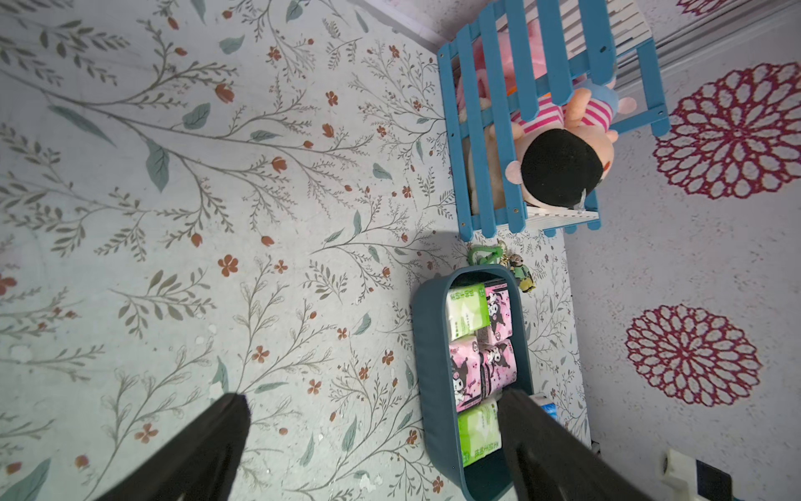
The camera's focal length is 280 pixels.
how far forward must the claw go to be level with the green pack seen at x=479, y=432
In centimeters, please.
Roughly 13.7 cm.

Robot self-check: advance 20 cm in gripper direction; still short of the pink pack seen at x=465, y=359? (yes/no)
No.

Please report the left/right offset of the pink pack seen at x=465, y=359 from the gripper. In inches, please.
Should be 3.9 in to the right.

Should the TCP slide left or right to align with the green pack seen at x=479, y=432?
For the green pack seen at x=479, y=432, it's right.

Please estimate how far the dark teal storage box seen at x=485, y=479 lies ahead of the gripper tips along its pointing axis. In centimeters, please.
About 12.2 cm.

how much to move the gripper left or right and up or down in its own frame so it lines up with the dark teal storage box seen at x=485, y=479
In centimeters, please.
Move 12.7 cm to the right and 29.9 cm down.

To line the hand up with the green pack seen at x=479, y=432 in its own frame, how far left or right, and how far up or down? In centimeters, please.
The alignment correction needed for the green pack seen at x=479, y=432 in the gripper's frame is 11.5 cm to the right and 23.7 cm down.

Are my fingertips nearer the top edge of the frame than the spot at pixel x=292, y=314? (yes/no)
No.

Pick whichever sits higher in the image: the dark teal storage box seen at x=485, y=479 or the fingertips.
In the image, the fingertips appear higher than the dark teal storage box seen at x=485, y=479.

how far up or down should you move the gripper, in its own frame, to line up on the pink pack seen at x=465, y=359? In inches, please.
In the gripper's own frame, the vertical correction needed to align with the pink pack seen at x=465, y=359 is 6.6 in down.

